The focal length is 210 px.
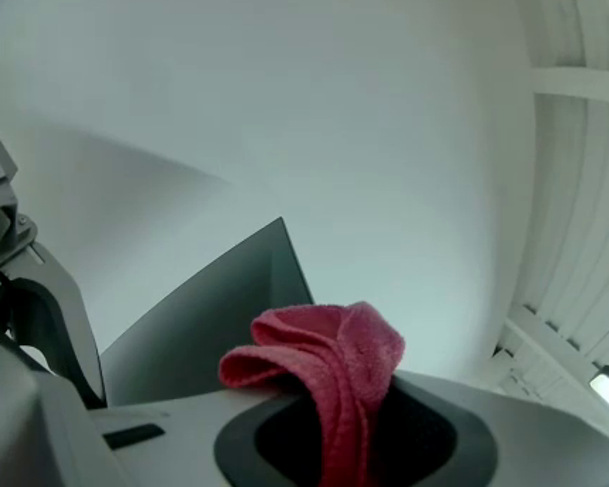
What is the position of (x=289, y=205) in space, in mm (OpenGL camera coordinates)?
(-39, 95, -549)

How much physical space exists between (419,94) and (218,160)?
52.5 cm

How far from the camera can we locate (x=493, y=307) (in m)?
1.026

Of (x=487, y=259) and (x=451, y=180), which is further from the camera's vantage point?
(x=487, y=259)

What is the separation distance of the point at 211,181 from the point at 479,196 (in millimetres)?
870

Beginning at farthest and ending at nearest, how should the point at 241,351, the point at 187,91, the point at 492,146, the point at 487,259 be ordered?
1. the point at 487,259
2. the point at 492,146
3. the point at 187,91
4. the point at 241,351

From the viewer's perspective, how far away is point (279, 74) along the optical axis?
406mm

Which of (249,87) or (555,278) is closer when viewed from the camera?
(249,87)

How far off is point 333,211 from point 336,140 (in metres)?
0.182

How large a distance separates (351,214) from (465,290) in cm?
79.0

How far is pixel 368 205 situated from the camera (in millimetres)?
583

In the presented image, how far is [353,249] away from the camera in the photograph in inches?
25.09

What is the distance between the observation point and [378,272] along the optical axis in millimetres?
693

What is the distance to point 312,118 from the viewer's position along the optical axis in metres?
0.460

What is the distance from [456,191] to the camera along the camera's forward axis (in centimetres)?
60.6

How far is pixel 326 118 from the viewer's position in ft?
1.523

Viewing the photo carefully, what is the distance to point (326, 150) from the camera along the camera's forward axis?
1.643 ft

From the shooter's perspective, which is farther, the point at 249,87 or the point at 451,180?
the point at 451,180

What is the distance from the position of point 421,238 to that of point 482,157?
1.222ft

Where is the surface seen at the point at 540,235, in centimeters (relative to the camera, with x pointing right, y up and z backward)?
(137.4, 8.2, -79.2)

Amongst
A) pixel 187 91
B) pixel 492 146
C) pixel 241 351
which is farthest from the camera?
pixel 492 146

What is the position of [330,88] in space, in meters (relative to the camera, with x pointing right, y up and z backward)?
(0.043, 0.351, -0.432)

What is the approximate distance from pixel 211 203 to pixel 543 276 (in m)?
1.811
